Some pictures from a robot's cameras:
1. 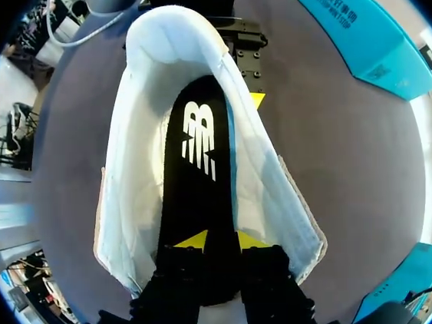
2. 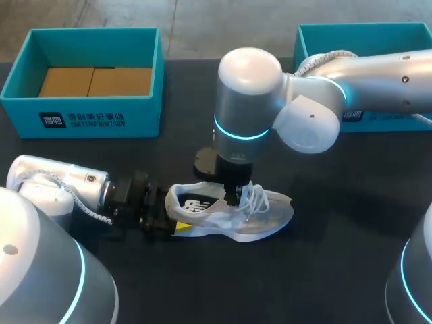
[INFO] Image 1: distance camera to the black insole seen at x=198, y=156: 12cm
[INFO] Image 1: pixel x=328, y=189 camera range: 15cm
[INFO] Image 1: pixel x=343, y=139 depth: 16cm
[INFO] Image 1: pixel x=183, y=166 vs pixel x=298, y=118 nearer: pixel x=183, y=166
